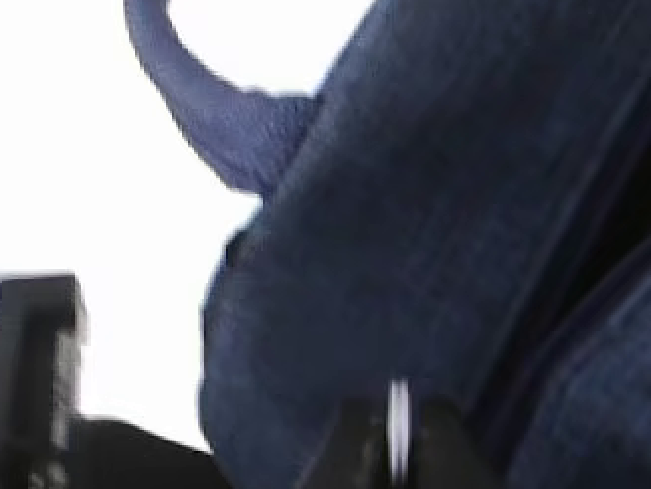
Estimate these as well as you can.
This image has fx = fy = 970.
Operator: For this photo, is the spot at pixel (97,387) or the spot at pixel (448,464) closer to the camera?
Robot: the spot at pixel (448,464)
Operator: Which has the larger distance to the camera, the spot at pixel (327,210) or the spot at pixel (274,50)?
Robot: the spot at pixel (274,50)
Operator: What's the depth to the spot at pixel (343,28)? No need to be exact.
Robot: about 51 centimetres
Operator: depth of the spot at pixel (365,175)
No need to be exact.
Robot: about 16 centimetres
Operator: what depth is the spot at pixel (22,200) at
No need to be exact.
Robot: about 61 centimetres
